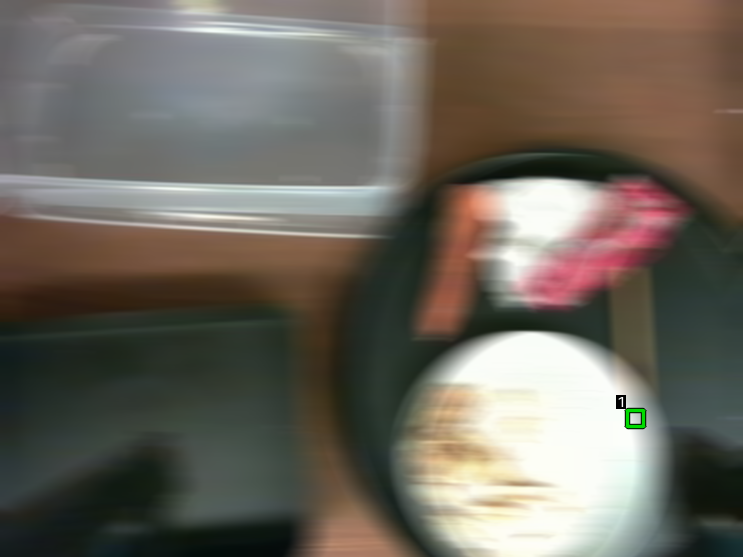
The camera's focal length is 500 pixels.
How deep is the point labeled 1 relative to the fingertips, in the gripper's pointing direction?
23.2 cm.
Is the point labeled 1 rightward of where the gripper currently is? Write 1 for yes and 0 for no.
1
